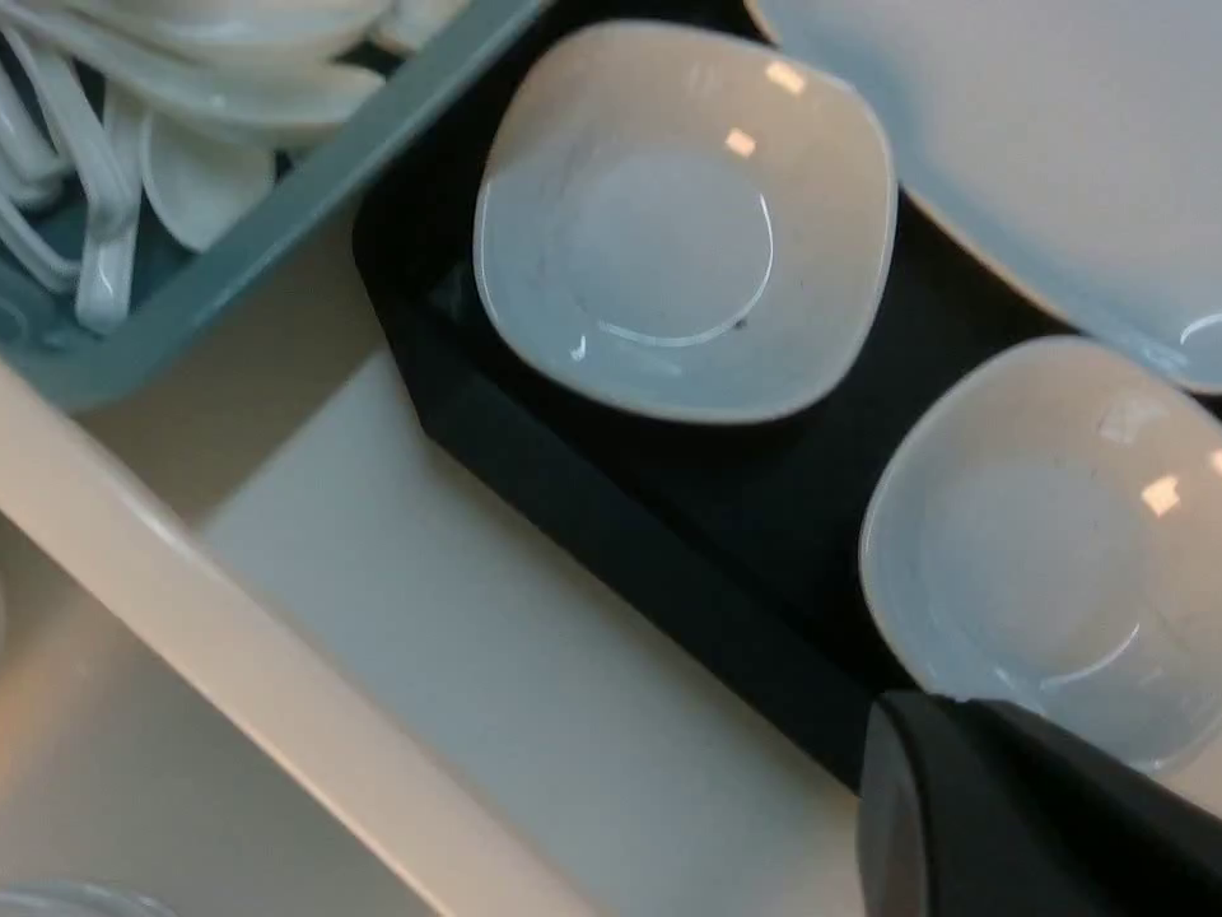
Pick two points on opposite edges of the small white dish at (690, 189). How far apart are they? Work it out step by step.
Actual span ≈ 12.6 cm
Edge pixels: (485, 173), (884, 277)
Apparent span = √((884 − 485)² + (277 − 173)²) = 412 px
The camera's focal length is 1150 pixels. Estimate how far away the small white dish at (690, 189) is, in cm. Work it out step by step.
Depth = focal length × actual span ÷ apparent span = 1150 × 12.6 ÷ 412 = 35.2 cm
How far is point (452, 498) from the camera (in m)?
0.358
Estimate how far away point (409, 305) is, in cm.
35.1
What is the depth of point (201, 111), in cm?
33.9
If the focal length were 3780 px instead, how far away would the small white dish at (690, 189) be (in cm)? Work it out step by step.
Depth = focal length × actual span ÷ apparent span = 3780 × 12.6 ÷ 412 = 115.6 cm
